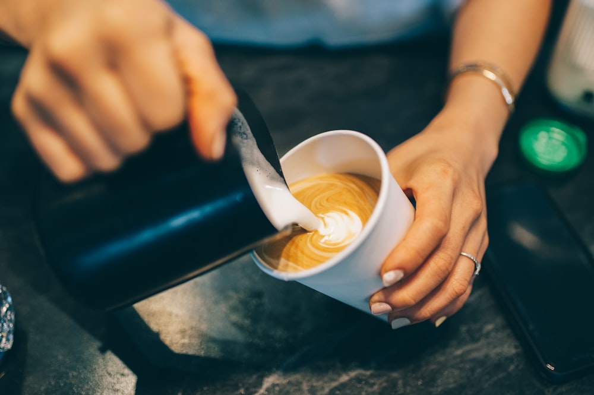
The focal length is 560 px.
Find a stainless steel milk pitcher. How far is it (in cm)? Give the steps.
Pixel: (154, 217)
Edges: (49, 262), (280, 167)
Apparent size = sqrt((280 - 49)^2 + (262 - 167)^2) = 250 px
Real size ≈ 10.5 cm
Distance = focal length * real size / apparent size = 560 * 10.5 / 250 = 23.5 cm
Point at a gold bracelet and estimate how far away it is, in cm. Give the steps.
Pixel: (489, 75)
Edges: (460, 64), (515, 95)
Apparent size = sqrt((515 - 460)^2 + (95 - 64)^2) = 63 px
Real size ≈ 4.7 cm
Distance = focal length * real size / apparent size = 560 * 4.7 / 63 = 41.8 cm
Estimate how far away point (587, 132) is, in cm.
44.3
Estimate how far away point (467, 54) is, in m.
0.440
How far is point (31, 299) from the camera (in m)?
0.383
